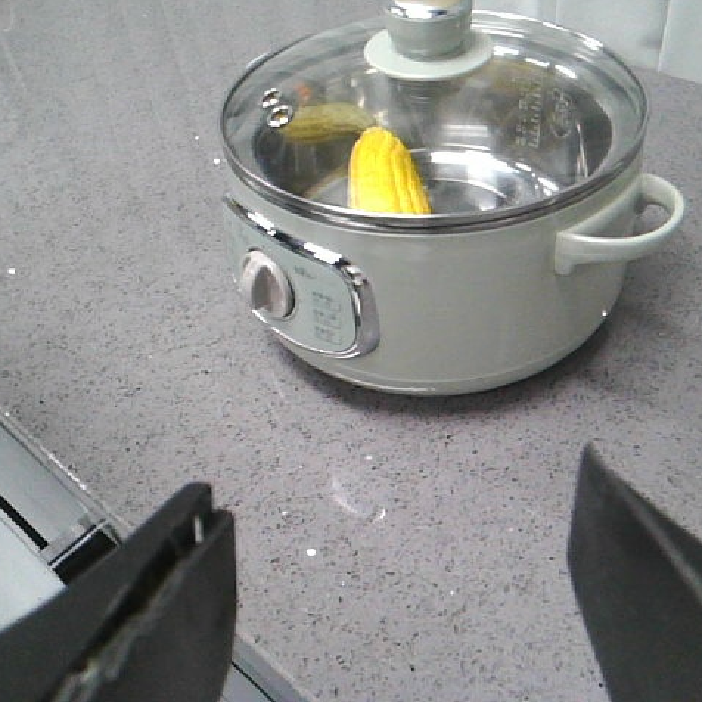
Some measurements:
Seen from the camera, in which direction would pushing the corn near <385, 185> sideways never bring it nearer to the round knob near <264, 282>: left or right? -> right
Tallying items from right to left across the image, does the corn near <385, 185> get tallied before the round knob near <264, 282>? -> yes
